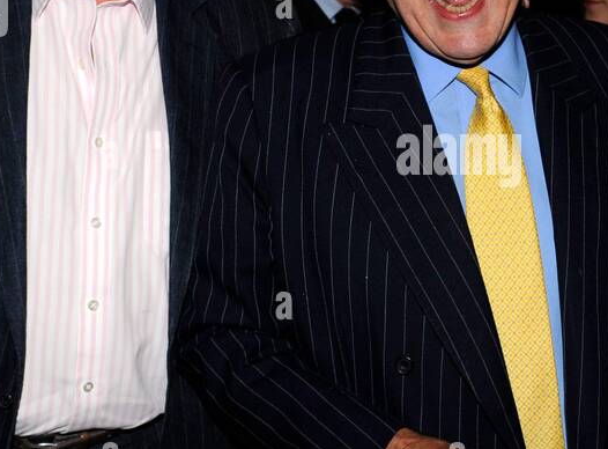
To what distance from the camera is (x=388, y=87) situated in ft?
6.49

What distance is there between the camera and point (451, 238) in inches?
72.3

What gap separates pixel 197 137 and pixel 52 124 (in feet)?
0.76

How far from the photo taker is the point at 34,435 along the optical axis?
2.05 meters

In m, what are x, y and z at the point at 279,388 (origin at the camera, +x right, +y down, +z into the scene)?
(-0.04, 0.24, 1.84)

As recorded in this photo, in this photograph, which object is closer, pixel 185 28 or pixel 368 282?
pixel 368 282

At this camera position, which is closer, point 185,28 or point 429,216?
point 429,216

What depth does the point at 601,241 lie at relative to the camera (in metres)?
1.91

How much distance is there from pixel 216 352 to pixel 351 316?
0.21 metres

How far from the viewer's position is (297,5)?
4.23 meters

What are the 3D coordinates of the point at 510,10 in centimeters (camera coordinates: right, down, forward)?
(33, -35, 198)

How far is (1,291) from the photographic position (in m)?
1.99

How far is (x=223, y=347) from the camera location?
1910mm

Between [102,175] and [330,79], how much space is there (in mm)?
406

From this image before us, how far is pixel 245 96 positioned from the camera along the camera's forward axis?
78.3 inches

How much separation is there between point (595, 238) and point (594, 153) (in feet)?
0.51

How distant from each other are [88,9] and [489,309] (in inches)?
34.4

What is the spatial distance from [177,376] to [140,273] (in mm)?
180

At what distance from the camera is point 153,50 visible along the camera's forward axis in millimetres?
2183

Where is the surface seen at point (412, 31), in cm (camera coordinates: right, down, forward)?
(18, -31, 200)
